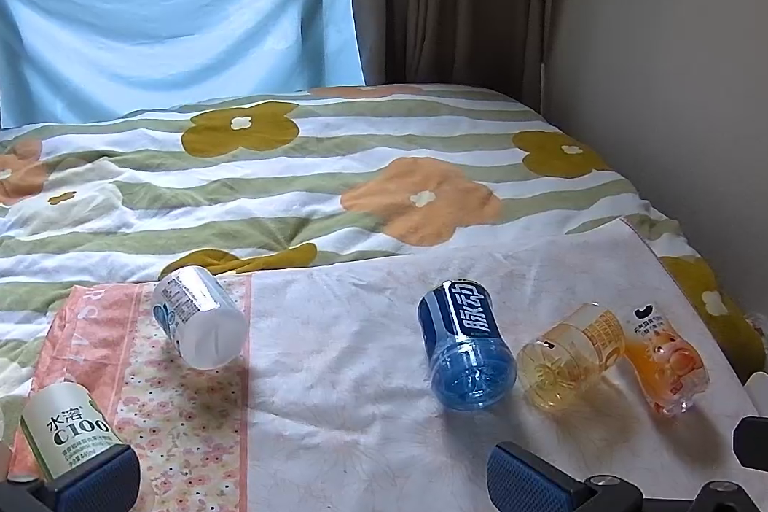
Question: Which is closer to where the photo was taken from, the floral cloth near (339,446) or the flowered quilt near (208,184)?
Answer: the floral cloth

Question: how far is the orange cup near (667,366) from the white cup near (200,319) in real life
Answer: 37.5 cm

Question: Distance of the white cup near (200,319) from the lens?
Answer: 42.1 cm

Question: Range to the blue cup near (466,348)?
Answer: 38.0 cm

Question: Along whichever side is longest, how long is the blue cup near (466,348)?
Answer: 10.4 cm

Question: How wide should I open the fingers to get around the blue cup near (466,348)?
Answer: 5.8 cm

